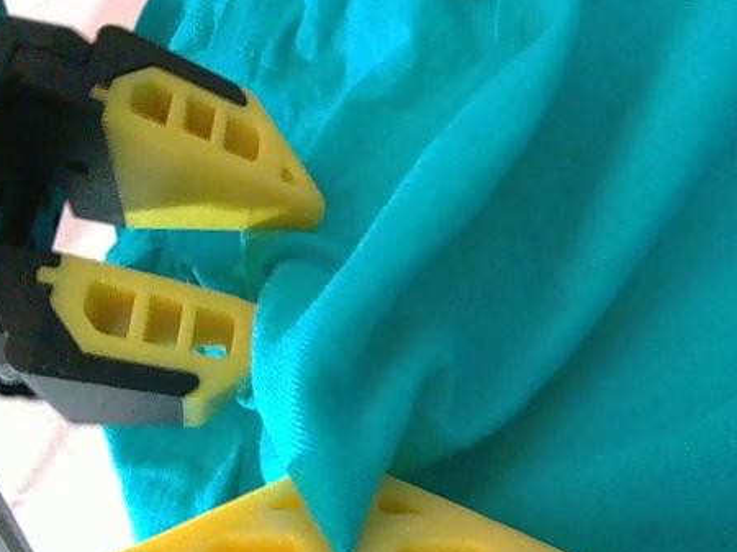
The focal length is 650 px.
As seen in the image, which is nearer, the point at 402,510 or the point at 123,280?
the point at 402,510

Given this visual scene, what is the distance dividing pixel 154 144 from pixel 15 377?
2.40 inches

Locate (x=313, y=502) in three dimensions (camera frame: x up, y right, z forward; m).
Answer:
(-0.026, -0.006, 0.074)

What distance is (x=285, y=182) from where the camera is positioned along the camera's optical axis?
16.6 cm

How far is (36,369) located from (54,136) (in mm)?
64

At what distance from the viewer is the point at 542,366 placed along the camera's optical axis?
122 millimetres

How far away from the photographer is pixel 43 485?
0.316 metres

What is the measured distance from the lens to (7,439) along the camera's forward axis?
0.343 meters

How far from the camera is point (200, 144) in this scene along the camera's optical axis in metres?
0.157

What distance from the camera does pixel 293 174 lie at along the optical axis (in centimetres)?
16.7

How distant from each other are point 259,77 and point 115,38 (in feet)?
0.202

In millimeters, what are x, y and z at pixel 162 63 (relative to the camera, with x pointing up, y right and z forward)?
(53, -51, 157)

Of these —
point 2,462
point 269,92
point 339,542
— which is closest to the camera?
point 339,542

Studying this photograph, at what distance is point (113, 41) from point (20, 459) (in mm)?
267

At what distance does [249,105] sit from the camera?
168 mm

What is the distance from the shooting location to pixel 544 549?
2.75 inches

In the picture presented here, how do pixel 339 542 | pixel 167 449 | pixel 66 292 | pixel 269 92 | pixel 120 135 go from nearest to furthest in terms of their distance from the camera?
pixel 339 542
pixel 66 292
pixel 120 135
pixel 167 449
pixel 269 92

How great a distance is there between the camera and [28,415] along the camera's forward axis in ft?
1.103

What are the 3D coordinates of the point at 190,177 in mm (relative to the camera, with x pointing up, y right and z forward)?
(25, -45, 162)

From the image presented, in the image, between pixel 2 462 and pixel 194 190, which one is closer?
pixel 194 190

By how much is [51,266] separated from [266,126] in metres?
0.066

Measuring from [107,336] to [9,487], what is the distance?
0.268 m

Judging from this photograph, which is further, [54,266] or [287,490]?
[54,266]
